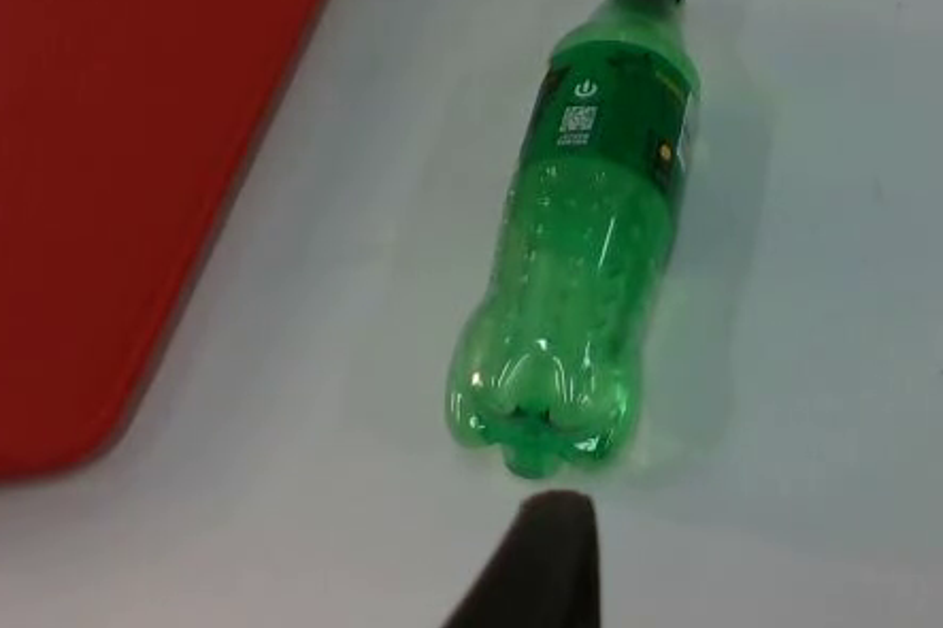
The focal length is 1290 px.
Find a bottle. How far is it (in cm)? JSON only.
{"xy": [543, 379], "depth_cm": 40.9}
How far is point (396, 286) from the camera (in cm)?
49.0
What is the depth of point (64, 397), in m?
0.459
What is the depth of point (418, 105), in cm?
55.3
